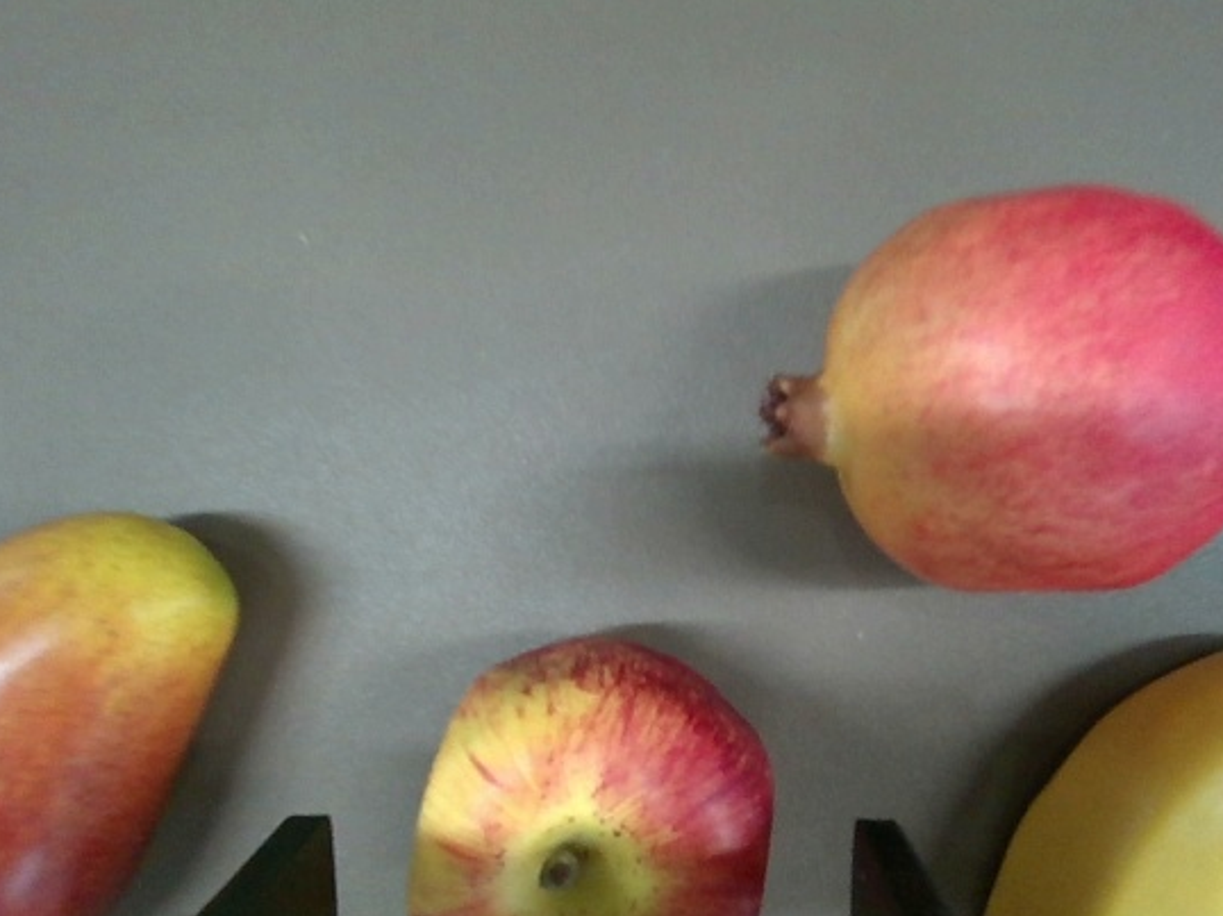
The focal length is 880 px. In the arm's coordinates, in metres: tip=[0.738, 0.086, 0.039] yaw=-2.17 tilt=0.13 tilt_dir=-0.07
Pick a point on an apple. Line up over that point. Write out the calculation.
Apple: pixel (592, 839)
Where the gripper would land: (593, 867)
Error right in the picture ≈ 0.003 m
Error up in the picture ≈ 0.011 m
Picture right, in the arm's axes = (cos(yaw), sin(yaw)) = (cos(-2.17), sin(-2.17)) = (-0.564, -0.826)
Picture up, in the arm's axes = (-sin(yaw), cos(yaw)) = (0.826, -0.564)
Move = error right × picture right + error up × picture up = 0.003 × (-0.564, -0.826) + 0.011 × (0.826, -0.564) = (0.007, -0.009) m
Goal = tip + move = (0.738, 0.086) + (0.007, -0.009) = (0.745, 0.077) m
Length of the move = √(0.007² + (-0.009)²) = 0.011 m
Already lined up (within 0.02 m)? 0.011 < 0.02, so yes
